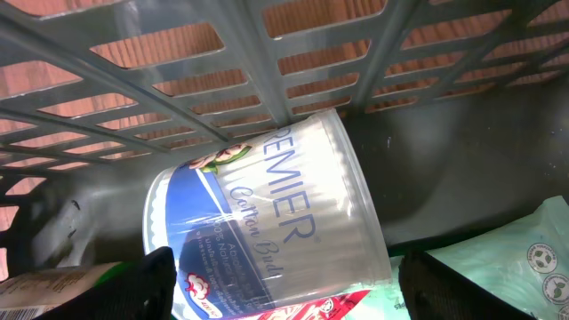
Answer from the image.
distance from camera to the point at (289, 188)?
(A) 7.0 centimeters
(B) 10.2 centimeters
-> (B)
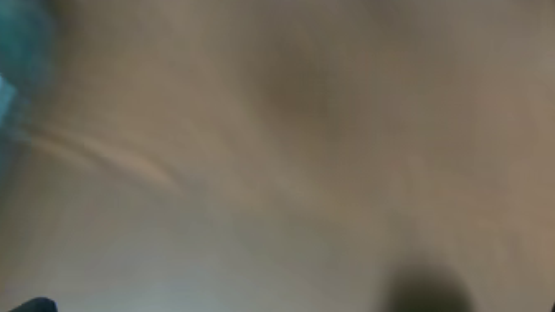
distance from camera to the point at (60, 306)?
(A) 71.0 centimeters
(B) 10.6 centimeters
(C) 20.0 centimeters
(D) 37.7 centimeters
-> (D)
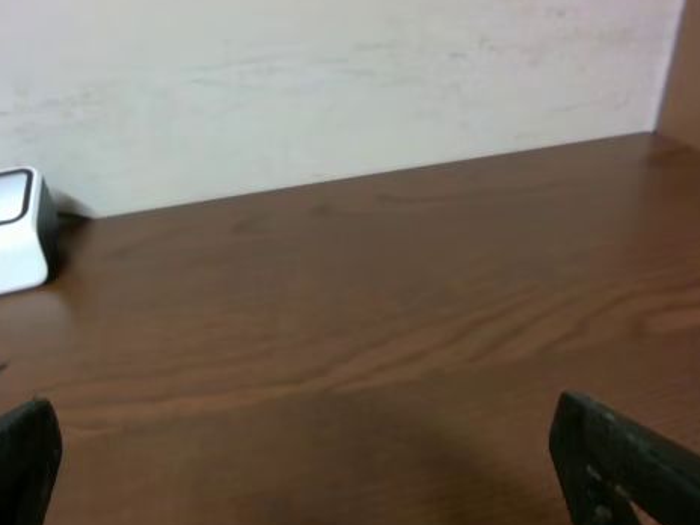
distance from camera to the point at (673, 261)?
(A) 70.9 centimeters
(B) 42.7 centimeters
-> (B)
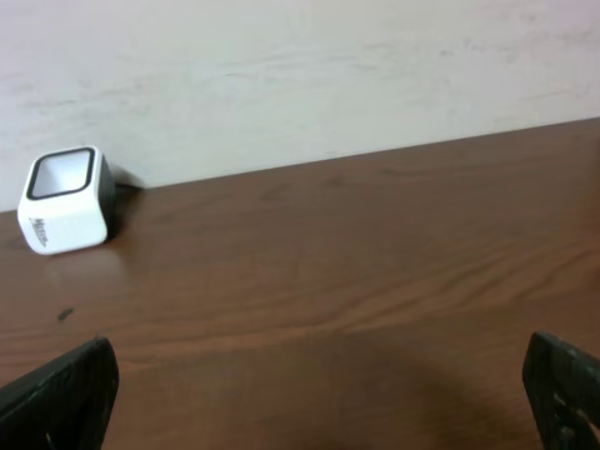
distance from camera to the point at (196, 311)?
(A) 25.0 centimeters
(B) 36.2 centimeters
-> (B)
